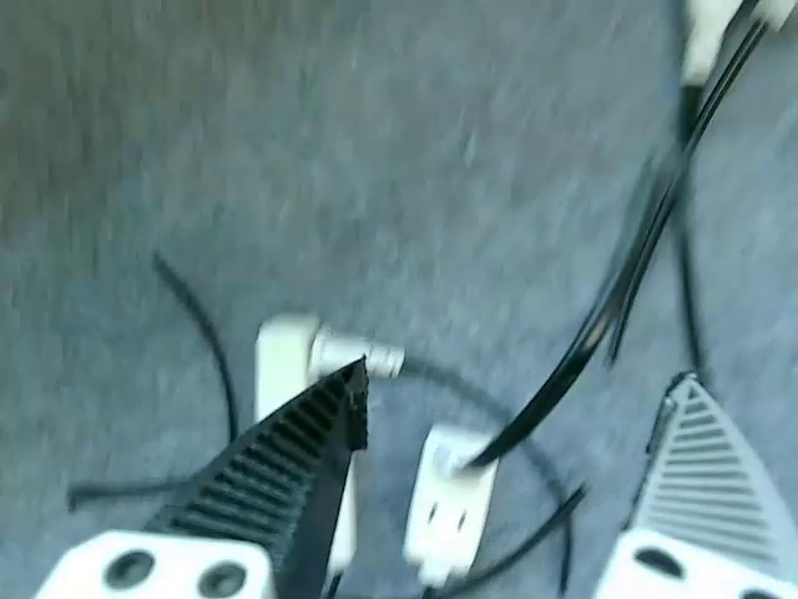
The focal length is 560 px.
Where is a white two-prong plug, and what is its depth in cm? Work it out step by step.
Pixel: (450, 504)
Endpoints: (411, 500), (486, 516)
Size in the image = √((486 - 411)² + (516 - 500)²) = 77 px
Actual size ≈ 3.0 cm
Distance = focal length × actual size / size in the image = 560 × 3.0 / 77 = 21.8 cm
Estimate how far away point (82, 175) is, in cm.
28.2
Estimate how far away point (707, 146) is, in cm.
21.2
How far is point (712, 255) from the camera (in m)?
0.21
